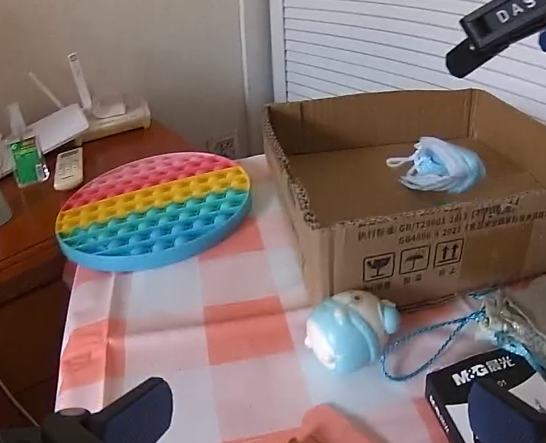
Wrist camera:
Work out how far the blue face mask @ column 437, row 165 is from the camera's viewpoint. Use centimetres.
39.1
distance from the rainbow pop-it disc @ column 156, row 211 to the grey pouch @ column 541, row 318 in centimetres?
33.2
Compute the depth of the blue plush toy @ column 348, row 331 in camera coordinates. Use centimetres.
24.8
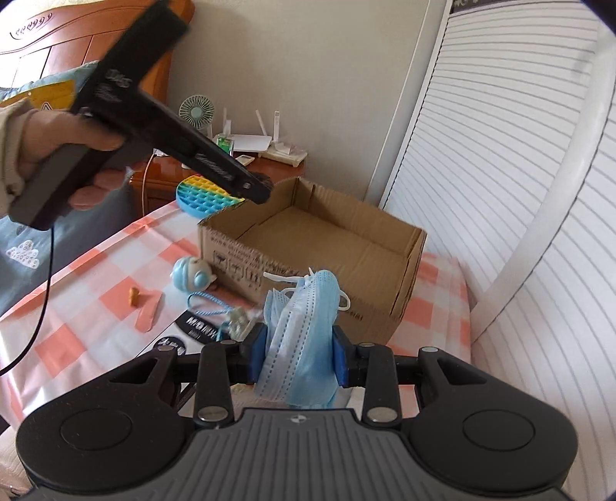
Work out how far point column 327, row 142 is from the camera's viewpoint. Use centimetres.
100.4
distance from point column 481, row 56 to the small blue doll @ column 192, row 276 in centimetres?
80.0
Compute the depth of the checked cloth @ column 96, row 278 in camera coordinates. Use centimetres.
32.3
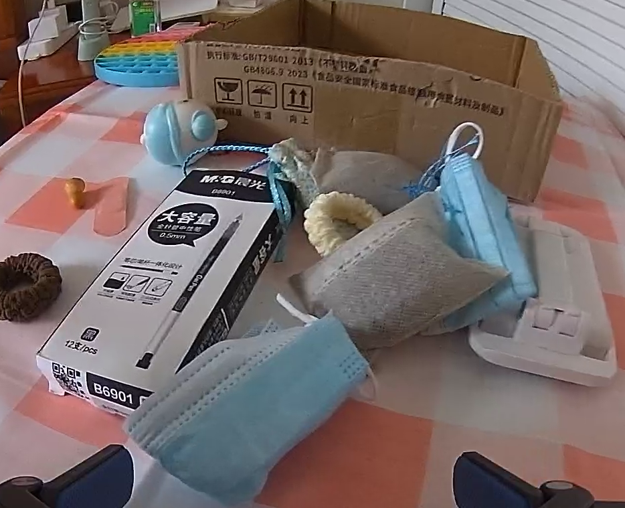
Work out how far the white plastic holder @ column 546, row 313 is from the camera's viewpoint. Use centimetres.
19.8
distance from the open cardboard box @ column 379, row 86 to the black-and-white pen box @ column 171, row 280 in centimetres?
17.7
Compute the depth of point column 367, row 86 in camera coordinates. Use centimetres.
29.8
